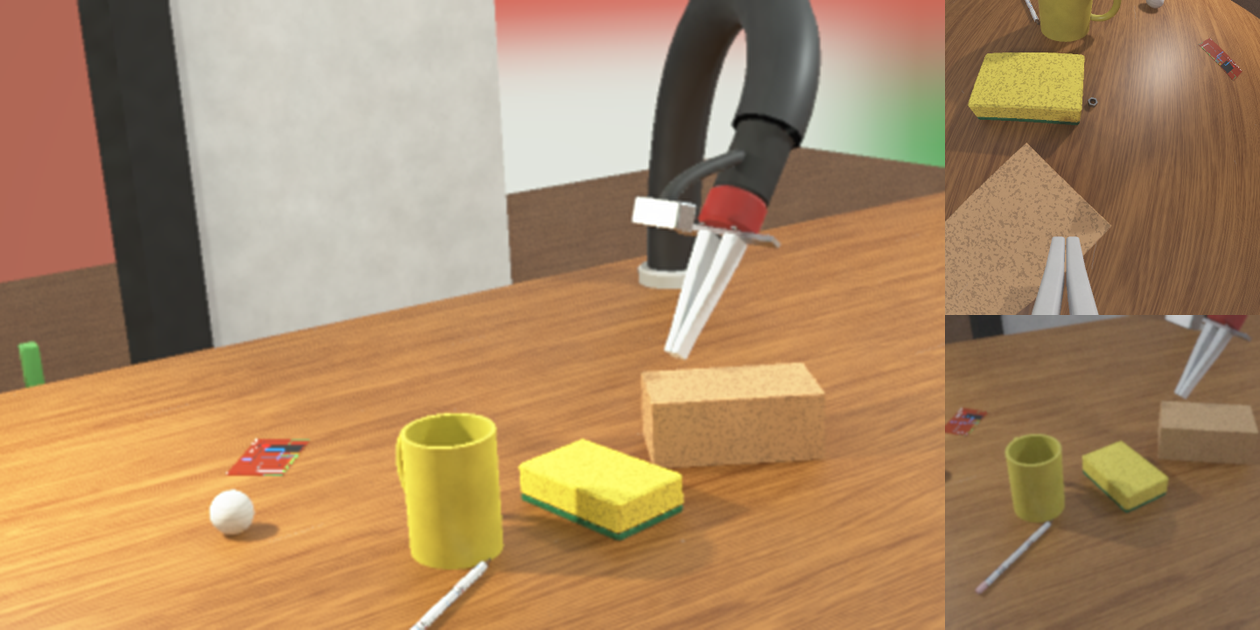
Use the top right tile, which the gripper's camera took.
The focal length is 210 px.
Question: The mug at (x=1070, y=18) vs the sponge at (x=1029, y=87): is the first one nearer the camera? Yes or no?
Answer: no

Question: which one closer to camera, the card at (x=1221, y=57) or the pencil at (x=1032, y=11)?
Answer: the pencil

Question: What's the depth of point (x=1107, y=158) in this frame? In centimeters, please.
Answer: 20.8 cm

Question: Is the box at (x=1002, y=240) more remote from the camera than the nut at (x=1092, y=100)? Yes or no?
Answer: no

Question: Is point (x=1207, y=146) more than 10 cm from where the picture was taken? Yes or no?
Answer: yes

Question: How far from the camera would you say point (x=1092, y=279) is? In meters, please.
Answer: 0.171 m

